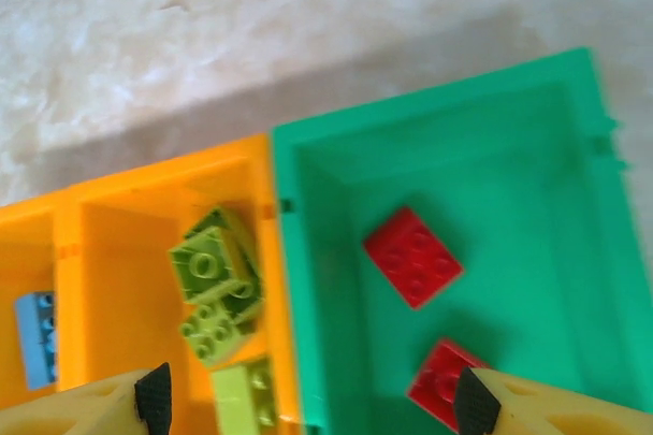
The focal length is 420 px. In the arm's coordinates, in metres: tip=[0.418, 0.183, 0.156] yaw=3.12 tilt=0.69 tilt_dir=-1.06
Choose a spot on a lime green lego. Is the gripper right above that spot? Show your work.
Lime green lego: at (243, 386)
Where the gripper would land: (414, 329)
Gap right in the picture: about -0.066 m
Gap up in the picture: about -0.020 m
Picture right, in the arm's axes = (cos(yaw), sin(yaw)) = (cos(3.12), sin(3.12)) = (-1.000, 0.022)
Picture up, in the arm's axes = (-sin(yaw), cos(yaw)) = (-0.022, -1.000)
Move = gap right * picture right + gap up * picture up = -0.066 * (-1.000, 0.022) + (-0.020) * (-0.022, -1.000) = (0.066, 0.019) m
Target = tip + move = (0.418, 0.183) + (0.066, 0.019) = (0.484, 0.202) m
Length of the move = sqrt(0.066^2 + 0.019^2) = 0.069 m
Lined up (within 0.02 m)? 0.069 >= 0.02, so no
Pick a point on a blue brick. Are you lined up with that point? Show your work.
Blue brick: at (35, 330)
Where the gripper would land: (414, 329)
Gap right in the picture: about -0.246 m
Gap up in the picture: about -0.005 m
Picture right, in the arm's axes = (cos(yaw), sin(yaw)) = (cos(3.12), sin(3.12)) = (-1.000, 0.022)
Picture up, in the arm's axes = (-sin(yaw), cos(yaw)) = (-0.022, -1.000)
Move = gap right * picture right + gap up * picture up = -0.246 * (-1.000, 0.022) + (-0.005) * (-0.022, -1.000) = (0.246, 0.000) m
Target = tip + move = (0.418, 0.183) + (0.246, 0.000) = (0.664, 0.183) m
Length of the move = sqrt(0.246^2 + 0.000^2) = 0.246 m
Lined up (within 0.02 m)? 0.246 >= 0.02, so no
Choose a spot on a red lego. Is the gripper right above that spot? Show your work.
Red lego: at (403, 247)
Where the gripper would land: (414, 329)
Gap right in the picture: about -0.002 m
Gap up in the picture: about 0.042 m
Picture right, in the arm's axes = (cos(yaw), sin(yaw)) = (cos(3.12), sin(3.12)) = (-1.000, 0.022)
Picture up, in the arm's axes = (-sin(yaw), cos(yaw)) = (-0.022, -1.000)
Move = gap right * picture right + gap up * picture up = -0.002 * (-1.000, 0.022) + 0.042 * (-0.022, -1.000) = (0.001, -0.042) m
Target = tip + move = (0.418, 0.183) + (0.001, -0.042) = (0.419, 0.141) m
Length of the move = sqrt(0.001^2 + (-0.042)^2) = 0.042 m
Lined up (within 0.02 m)? 0.042 >= 0.02, so no
